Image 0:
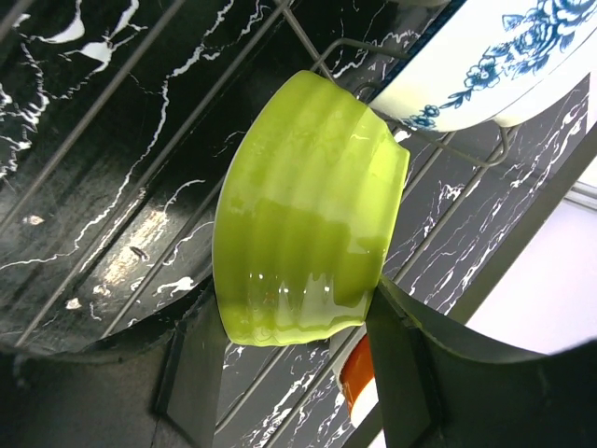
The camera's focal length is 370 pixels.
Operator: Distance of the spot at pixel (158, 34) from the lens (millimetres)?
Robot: Roughly 148 millimeters.
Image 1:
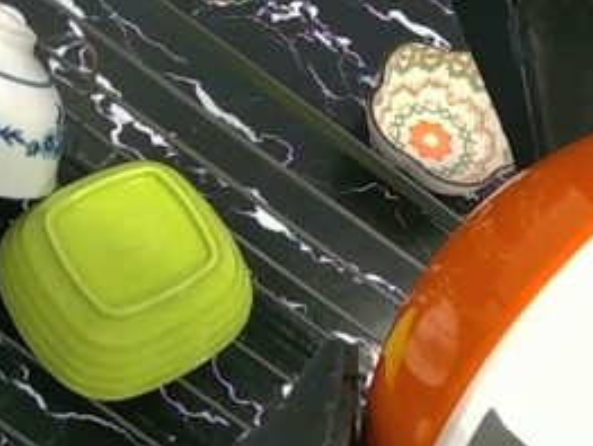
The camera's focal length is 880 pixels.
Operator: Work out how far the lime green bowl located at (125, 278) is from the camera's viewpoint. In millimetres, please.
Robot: The lime green bowl located at (125, 278) sits about 376 millimeters away.
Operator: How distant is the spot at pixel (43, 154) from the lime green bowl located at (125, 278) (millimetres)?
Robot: About 63 millimeters apart.
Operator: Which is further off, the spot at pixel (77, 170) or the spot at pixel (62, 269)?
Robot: The spot at pixel (77, 170) is the farther one.
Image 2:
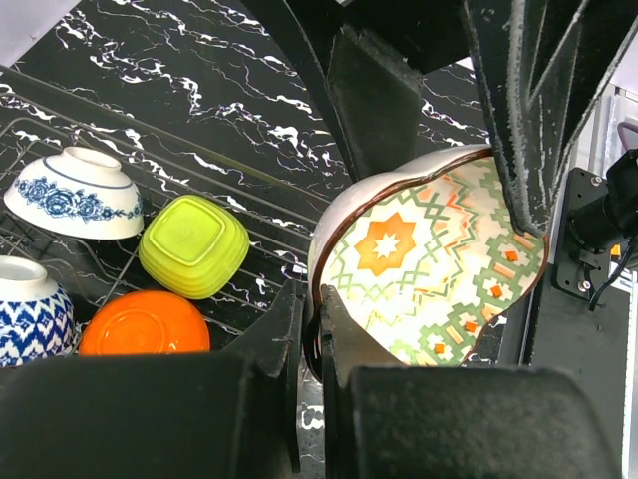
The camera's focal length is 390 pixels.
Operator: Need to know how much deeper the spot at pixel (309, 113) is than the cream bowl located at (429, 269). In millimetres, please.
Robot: Looks like 370 millimeters.
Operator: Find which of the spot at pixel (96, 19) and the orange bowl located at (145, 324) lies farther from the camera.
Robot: The spot at pixel (96, 19), by depth.
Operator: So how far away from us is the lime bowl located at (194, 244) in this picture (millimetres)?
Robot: It's 374 millimeters away.
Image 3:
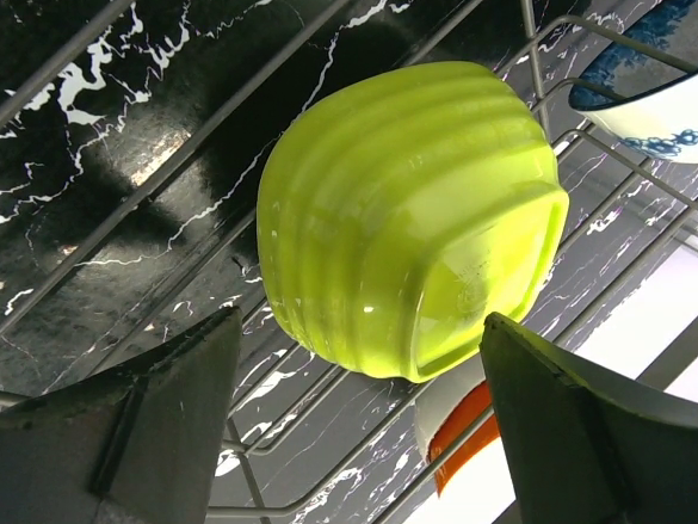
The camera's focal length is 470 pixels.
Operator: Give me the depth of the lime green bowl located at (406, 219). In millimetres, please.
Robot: Close to 113 millimeters.
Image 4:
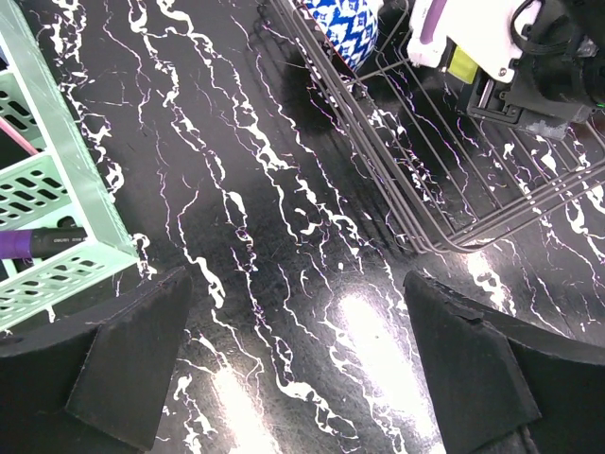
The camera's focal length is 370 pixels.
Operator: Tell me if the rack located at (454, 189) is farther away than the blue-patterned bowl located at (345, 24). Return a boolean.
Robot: True
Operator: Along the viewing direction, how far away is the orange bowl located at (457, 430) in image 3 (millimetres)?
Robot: It's about 283 millimeters away.
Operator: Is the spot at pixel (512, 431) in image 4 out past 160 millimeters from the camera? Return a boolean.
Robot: False
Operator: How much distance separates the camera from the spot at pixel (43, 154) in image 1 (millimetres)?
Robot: Estimated at 387 millimeters.
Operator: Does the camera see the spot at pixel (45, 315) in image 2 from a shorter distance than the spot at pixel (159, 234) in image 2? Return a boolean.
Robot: True
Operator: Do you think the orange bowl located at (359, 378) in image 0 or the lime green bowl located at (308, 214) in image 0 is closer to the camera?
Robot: the lime green bowl
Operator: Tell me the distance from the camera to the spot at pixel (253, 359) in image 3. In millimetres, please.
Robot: Close to 213 millimeters.
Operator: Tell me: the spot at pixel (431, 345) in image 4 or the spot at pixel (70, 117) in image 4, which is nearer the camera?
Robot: The spot at pixel (431, 345) in image 4, it seems.
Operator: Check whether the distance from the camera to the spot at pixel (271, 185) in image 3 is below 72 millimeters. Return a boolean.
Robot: False
